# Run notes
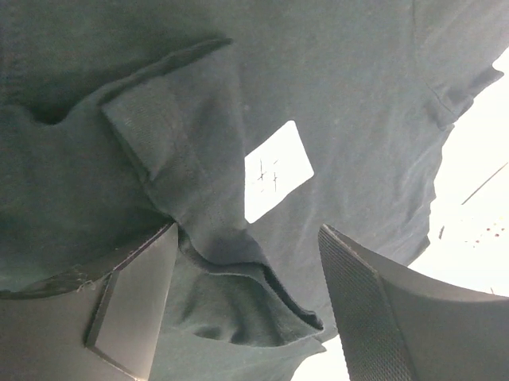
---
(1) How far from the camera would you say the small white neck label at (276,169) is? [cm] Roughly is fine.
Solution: 17cm
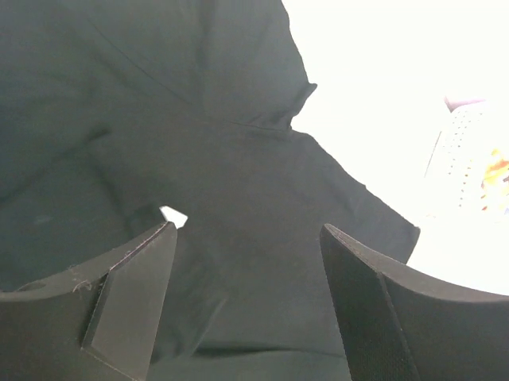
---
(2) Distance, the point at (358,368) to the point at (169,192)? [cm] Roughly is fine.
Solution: 19cm
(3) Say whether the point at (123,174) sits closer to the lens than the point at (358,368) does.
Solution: No
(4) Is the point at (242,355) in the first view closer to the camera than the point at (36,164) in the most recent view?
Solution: No
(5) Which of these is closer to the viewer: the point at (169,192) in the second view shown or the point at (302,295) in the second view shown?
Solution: The point at (169,192) in the second view shown
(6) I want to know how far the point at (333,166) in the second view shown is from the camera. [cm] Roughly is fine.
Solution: 37cm
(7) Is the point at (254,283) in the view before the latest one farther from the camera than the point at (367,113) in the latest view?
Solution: No
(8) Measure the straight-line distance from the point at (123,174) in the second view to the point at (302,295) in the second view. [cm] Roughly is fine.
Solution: 26cm
